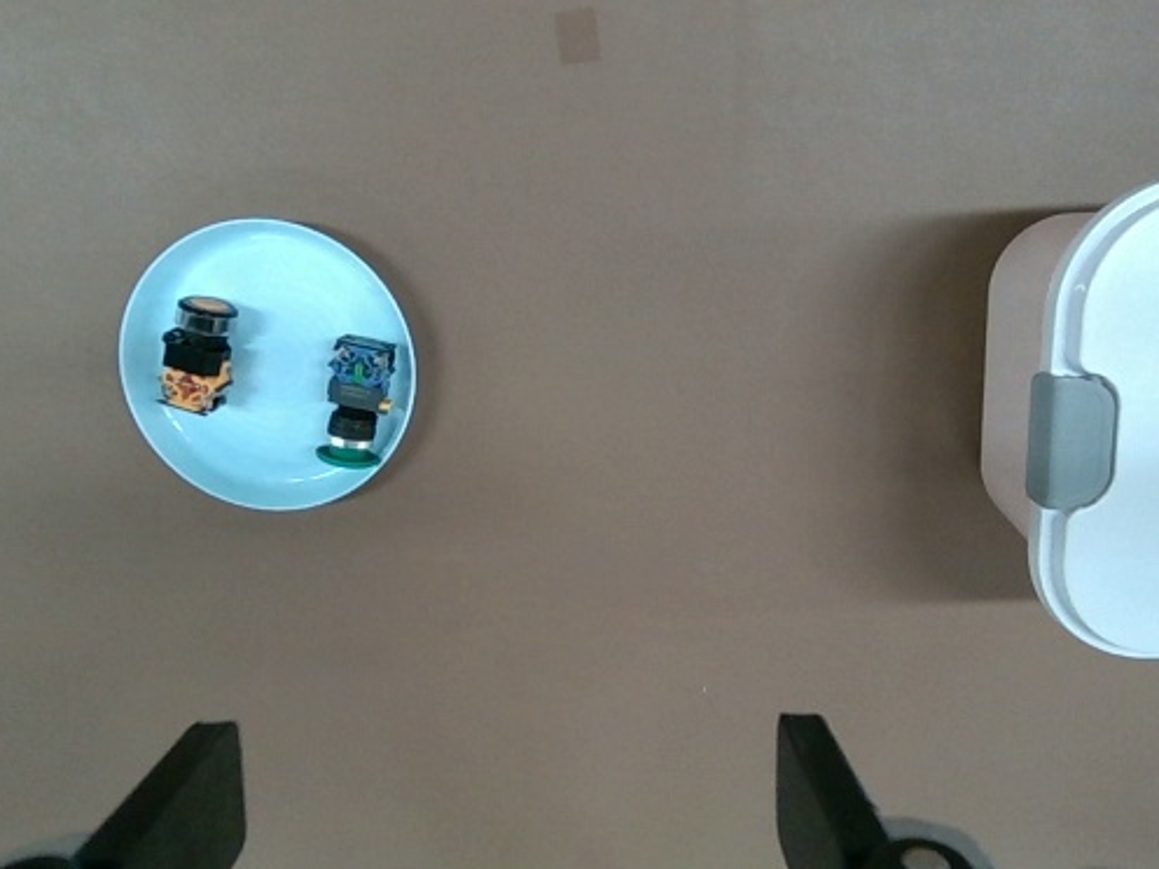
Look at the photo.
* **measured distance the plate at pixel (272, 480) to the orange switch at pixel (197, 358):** 0.095 meters.
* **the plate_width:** 0.184 meters.
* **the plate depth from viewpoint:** 0.593 meters.
